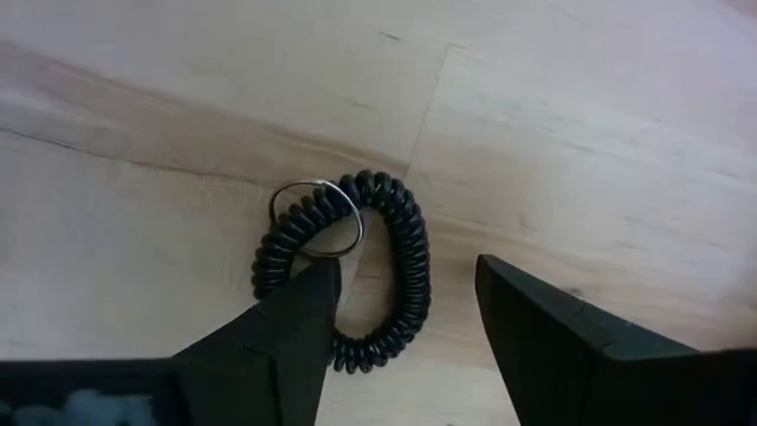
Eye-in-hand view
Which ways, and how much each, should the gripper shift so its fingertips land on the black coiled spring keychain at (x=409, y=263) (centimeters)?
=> left: 0.2 centimeters, up: 0.7 centimeters, back: 0.5 centimeters
